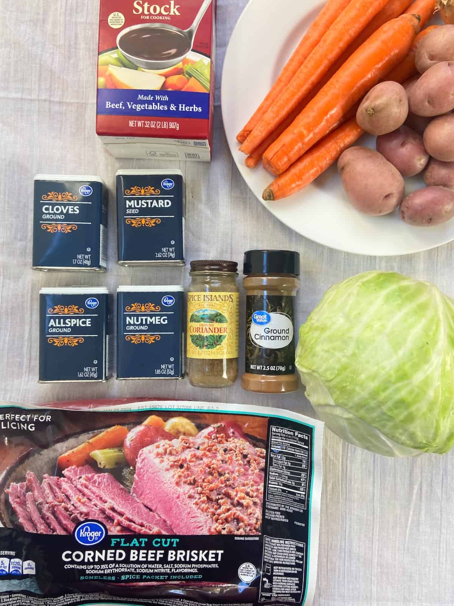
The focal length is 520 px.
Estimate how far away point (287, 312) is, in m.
0.43
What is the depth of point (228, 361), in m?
0.43
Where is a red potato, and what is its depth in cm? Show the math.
Location: (370, 181)
Opposite edges: (344, 151), (394, 209)
Apparent size = sqrt((394 - 344)^2 + (209 - 151)^2) = 77 px
True size ≈ 6.0 cm
Depth = focal length * true size / apparent size = 520 * 6.0 / 77 = 40.5 cm
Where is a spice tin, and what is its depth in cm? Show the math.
Location: (69, 223)
Opposite edges: (67, 176), (71, 269)
Apparent size = sqrt((71 - 67)^2 + (269 - 176)^2) = 93 px
True size ≈ 7.7 cm
Depth = focal length * true size / apparent size = 520 * 7.7 / 93 = 43.1 cm
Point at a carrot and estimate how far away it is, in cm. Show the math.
Location: (335, 139)
Opposite edges: (277, 198), (439, 25)
Apparent size = sqrt((439 - 277)^2 + (198 - 25)^2) = 237 px
True size ≈ 19.4 cm
Depth = focal length * true size / apparent size = 520 * 19.4 / 237 = 42.6 cm
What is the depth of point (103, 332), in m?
0.43
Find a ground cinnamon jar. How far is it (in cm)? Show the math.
Location: (271, 320)
Opposite edges: (269, 392), (271, 250)
Apparent size = sqrt((271 - 269)^2 + (392 - 250)^2) = 142 px
True size ≈ 11.7 cm
Depth = focal length * true size / apparent size = 520 * 11.7 / 142 = 42.8 cm
